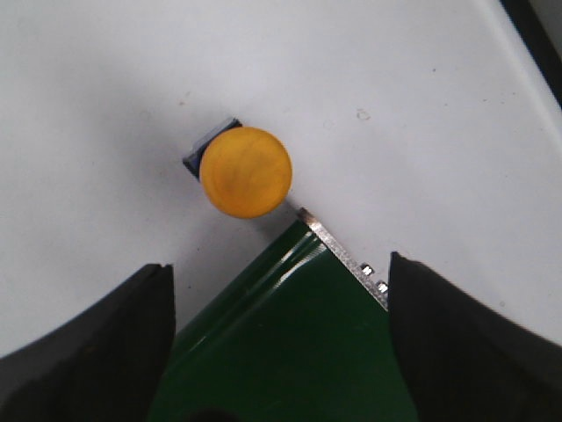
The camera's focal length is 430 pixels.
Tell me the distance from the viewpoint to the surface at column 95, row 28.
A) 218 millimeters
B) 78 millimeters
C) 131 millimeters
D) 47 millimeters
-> A)
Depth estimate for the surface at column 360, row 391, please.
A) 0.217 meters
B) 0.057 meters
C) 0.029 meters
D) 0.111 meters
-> A)
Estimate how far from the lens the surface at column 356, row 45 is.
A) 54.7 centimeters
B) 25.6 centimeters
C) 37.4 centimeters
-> B)
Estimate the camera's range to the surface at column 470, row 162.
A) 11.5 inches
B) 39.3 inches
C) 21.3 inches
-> A)
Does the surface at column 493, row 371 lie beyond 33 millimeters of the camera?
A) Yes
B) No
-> A)
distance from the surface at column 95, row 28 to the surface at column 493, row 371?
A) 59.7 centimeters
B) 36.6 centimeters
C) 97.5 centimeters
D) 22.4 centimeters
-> D)
